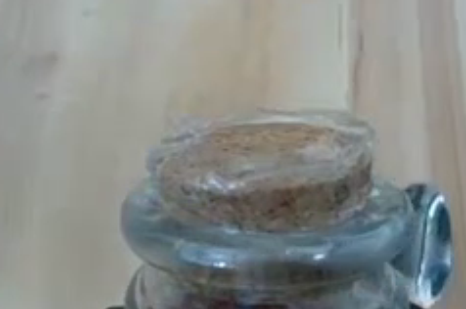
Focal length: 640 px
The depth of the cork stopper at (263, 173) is 8 cm.
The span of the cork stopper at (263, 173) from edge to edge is 3 cm.
